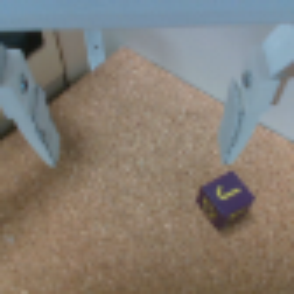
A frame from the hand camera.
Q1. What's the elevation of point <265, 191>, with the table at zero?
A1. Its height is 0.0 cm.

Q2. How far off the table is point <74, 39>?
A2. It's 4.2 cm up.

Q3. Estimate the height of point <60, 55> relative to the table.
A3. It's 3.2 cm up.

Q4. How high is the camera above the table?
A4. The camera is at 33.0 cm.

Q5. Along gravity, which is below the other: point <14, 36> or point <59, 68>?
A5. Point <59, 68> is lower.

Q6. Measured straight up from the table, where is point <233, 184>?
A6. It's 3.4 cm up.

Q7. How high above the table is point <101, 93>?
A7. It's 0.0 cm up.

